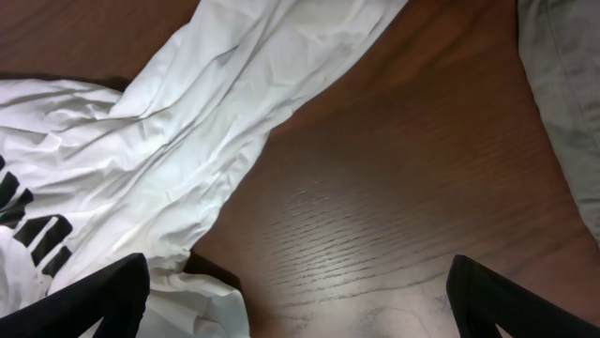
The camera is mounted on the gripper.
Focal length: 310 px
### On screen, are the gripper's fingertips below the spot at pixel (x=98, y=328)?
no

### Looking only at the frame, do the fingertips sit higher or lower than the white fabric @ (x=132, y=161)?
lower

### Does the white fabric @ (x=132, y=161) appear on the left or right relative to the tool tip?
left

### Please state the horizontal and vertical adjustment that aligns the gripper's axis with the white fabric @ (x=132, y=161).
157 mm left, 42 mm down

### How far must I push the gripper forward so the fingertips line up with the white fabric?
about 190 mm

